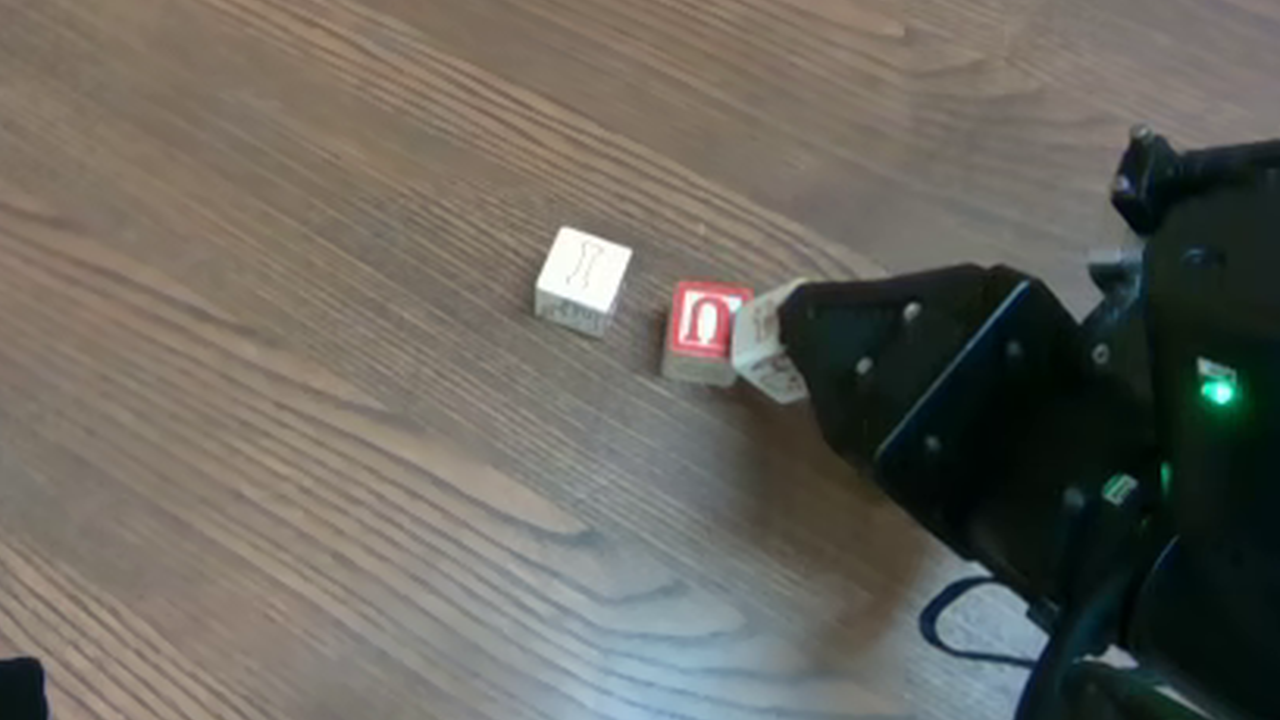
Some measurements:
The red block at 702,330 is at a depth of 0.388 m.
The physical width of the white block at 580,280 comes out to 0.032 m.
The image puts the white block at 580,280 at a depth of 0.398 m.
